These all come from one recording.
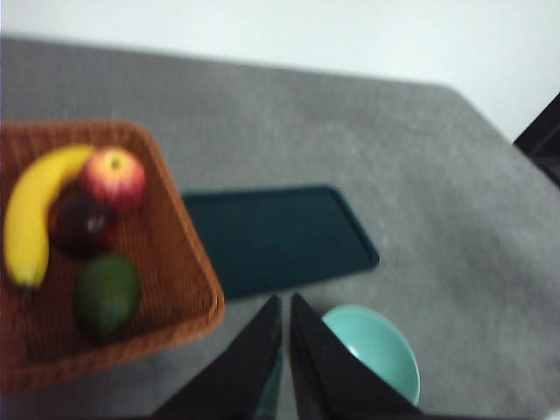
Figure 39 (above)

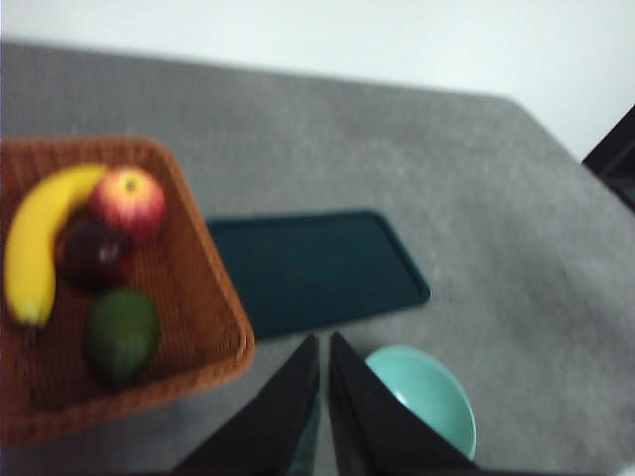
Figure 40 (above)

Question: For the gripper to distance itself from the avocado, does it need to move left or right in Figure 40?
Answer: right

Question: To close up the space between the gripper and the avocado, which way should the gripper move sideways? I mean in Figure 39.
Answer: left

